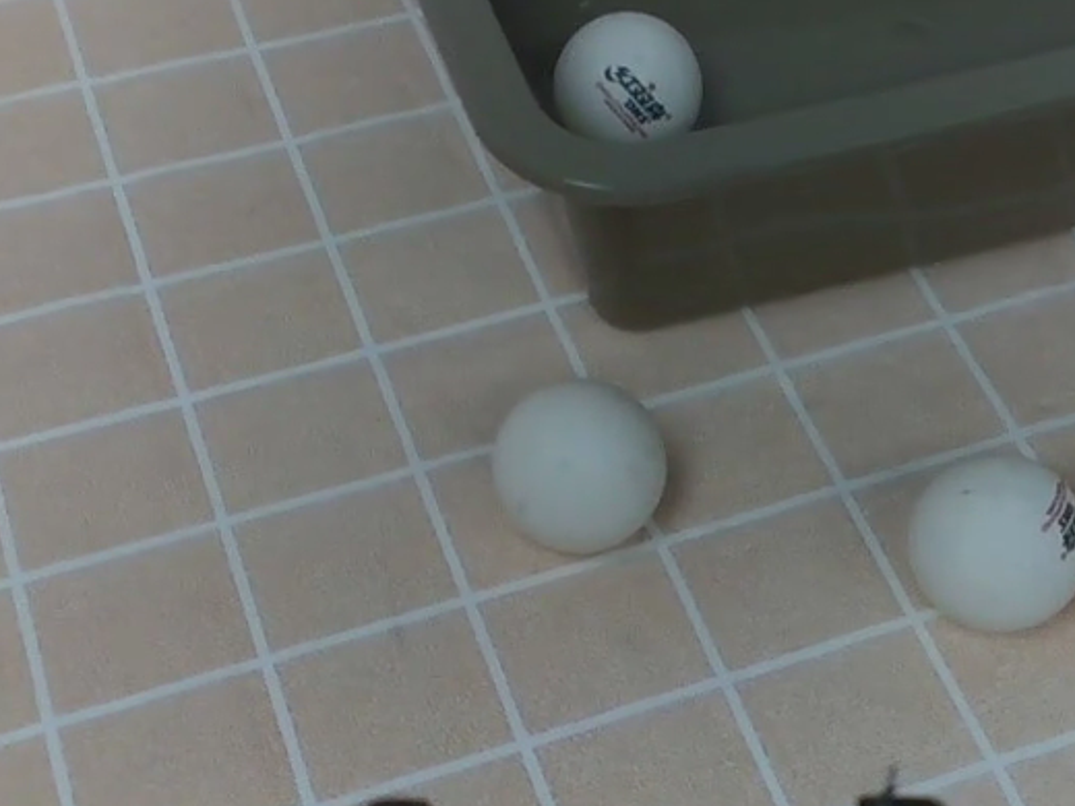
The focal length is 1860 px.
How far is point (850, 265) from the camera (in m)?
0.48
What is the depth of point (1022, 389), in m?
0.47
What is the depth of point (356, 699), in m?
0.41
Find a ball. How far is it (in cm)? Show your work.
Position in the image: (997, 519)
Edges: (998, 457), (998, 633)
Apparent size = 633 - 457 = 176 px
Actual size ~ 3.9 cm
Depth = focal length * actual size / apparent size = 1860 * 3.9 / 176 = 41.2 cm
